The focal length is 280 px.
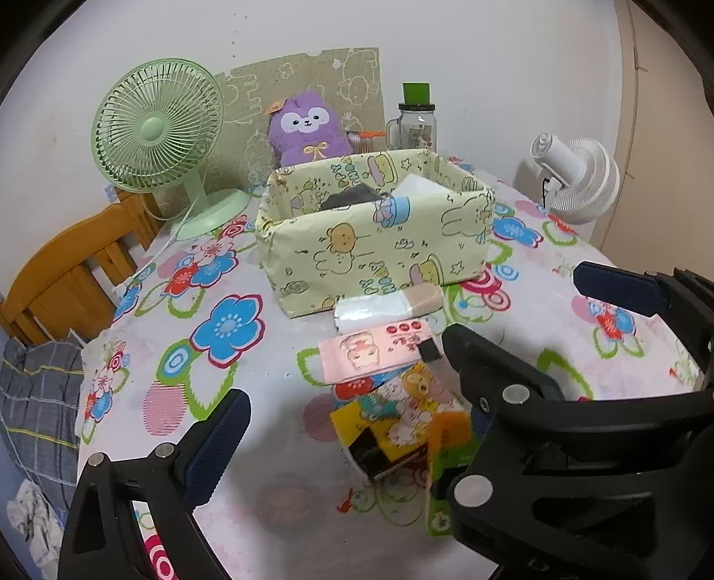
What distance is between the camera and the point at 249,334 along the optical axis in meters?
0.25

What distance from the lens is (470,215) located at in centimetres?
21.0

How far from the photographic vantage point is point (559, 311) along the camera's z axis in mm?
225

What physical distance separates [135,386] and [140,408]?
1.24 inches

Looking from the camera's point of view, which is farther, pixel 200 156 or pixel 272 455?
pixel 200 156

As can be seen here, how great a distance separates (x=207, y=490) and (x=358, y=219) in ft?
0.59

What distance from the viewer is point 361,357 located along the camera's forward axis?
0.673ft

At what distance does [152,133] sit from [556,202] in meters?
0.93

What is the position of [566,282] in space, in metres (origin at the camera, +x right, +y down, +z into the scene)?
(0.239, -0.014, 0.253)

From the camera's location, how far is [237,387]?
0.20 metres

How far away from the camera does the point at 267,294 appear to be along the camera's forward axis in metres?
0.28

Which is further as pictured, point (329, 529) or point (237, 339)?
point (237, 339)

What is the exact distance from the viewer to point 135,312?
0.30m

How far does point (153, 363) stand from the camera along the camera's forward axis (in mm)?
230

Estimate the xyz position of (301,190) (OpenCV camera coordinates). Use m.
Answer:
(-0.066, -0.121, 0.317)

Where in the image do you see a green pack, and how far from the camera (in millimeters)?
(447, 455), 119 millimeters

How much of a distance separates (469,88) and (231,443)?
32.15 inches

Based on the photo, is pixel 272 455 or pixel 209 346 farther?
pixel 209 346
